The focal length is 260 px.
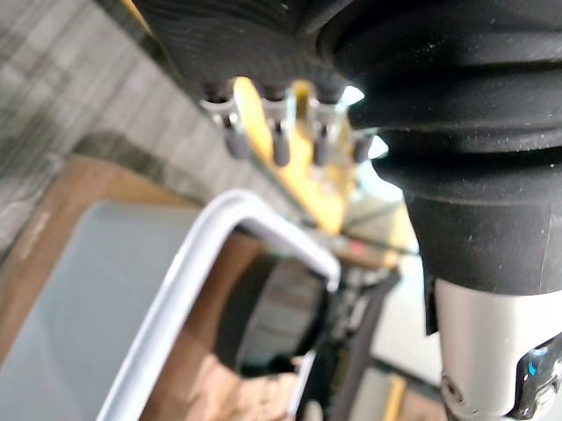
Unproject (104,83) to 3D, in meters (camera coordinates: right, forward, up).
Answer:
(-0.372, 0.524, 0.268)

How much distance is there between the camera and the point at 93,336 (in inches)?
11.12

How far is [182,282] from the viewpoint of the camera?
247 millimetres

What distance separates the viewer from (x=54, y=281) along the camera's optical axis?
376 millimetres

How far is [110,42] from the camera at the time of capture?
516mm

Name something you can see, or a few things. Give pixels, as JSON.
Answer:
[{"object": "dark housing", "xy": [263, 315]}]

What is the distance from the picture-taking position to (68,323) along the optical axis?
31.8 cm

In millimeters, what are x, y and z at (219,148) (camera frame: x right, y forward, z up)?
(-216, 798, 211)

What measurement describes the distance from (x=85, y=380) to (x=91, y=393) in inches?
0.81

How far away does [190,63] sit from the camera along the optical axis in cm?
8.3

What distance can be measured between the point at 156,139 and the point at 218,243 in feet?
1.631

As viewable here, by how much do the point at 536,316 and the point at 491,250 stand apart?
0.088 ft

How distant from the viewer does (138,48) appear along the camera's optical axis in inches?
22.00

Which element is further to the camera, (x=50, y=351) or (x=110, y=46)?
(x=110, y=46)

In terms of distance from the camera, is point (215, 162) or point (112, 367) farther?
point (215, 162)

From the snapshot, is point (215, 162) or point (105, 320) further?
point (215, 162)

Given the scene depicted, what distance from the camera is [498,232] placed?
0.218 feet
